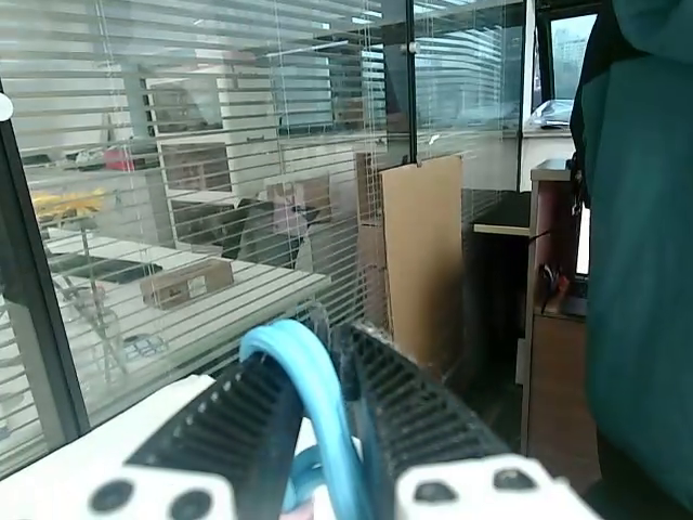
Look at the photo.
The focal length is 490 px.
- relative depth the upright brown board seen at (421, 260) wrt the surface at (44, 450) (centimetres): 76.2
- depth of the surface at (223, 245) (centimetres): 89.6
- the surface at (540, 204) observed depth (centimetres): 121.0
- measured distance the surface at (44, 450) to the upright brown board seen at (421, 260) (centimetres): 102.9
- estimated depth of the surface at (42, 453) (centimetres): 67.4
